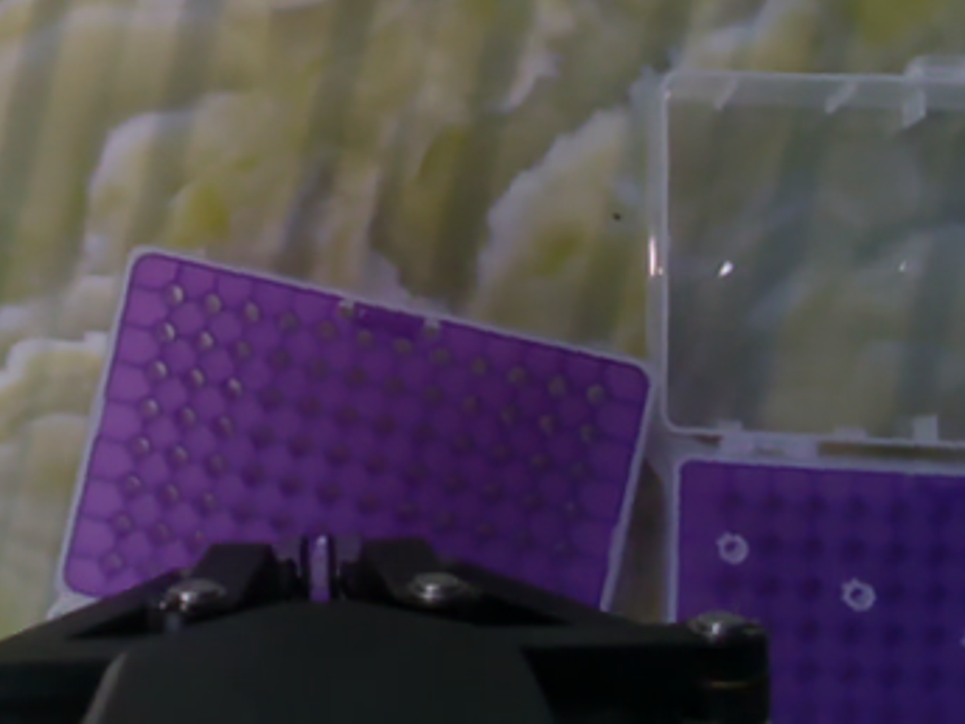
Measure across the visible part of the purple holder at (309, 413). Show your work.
True size ≈ 12.2 cm
Edges: (97, 418), (620, 534)
Size in the image = sqrt((620 - 97)^2 + (534 - 418)^2) = 536 px
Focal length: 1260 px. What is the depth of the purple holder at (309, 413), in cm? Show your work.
Depth = focal length * true size / size in the image = 1260 * 12.2 / 536 = 28.7 cm
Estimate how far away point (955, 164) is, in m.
0.320
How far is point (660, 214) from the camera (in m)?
0.326
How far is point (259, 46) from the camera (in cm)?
33.3
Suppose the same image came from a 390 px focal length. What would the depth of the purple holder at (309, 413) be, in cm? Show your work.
Depth = focal length * true size / size in the image = 390 * 12.2 / 536 = 8.9 cm
